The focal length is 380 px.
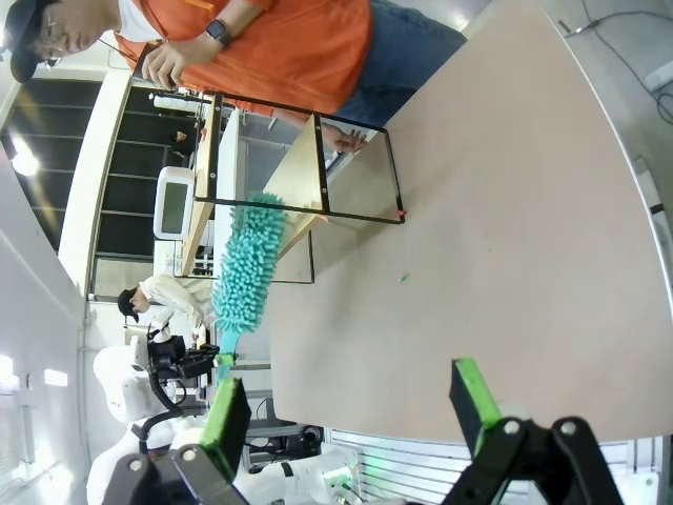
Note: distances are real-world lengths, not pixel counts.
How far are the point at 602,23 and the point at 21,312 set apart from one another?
450.5cm

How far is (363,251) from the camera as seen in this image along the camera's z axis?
0.778 m

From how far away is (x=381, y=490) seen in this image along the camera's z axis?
0.874 metres

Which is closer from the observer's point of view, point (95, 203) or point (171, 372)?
point (171, 372)

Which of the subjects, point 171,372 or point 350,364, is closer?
point 171,372

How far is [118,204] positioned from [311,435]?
5421 millimetres

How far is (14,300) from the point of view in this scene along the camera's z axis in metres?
2.376

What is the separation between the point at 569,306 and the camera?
36.8 cm

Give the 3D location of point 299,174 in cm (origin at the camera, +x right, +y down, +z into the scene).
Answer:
(-6.9, -15.7, 67.4)

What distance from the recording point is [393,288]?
0.677 metres

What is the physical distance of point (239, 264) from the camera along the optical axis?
0.672 m

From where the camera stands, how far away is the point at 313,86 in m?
0.757

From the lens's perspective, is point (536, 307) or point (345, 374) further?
point (345, 374)

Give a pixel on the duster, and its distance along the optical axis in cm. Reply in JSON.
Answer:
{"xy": [247, 264], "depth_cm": 67.1}

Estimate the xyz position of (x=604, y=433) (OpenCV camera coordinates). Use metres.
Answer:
(0.288, 0.188, 0.301)

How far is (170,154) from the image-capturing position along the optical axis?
6416 millimetres

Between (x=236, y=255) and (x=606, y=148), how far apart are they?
602 millimetres

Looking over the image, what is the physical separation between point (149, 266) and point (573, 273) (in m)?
6.589

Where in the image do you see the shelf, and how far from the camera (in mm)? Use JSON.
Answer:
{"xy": [300, 174], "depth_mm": 674}
